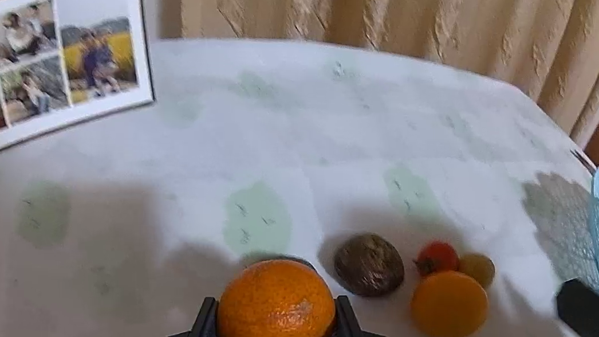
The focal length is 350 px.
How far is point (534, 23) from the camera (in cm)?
58.3
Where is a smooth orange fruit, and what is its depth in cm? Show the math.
Location: (274, 314)
Opposite edges: (217, 317), (334, 317)
Apparent span = 334 - 217 = 117 px
Actual span ≈ 3.6 cm
Depth = focal length · actual span / apparent span = 350 · 3.6 / 117 = 10.8 cm
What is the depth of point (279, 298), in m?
0.10
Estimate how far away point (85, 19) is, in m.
0.24
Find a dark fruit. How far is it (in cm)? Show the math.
Location: (366, 263)
Opposite edges: (352, 237), (384, 294)
Apparent span = √((384 - 352)² + (294 - 237)²) = 65 px
Actual span ≈ 3.7 cm
Depth = focal length · actual span / apparent span = 350 · 3.7 / 65 = 19.9 cm
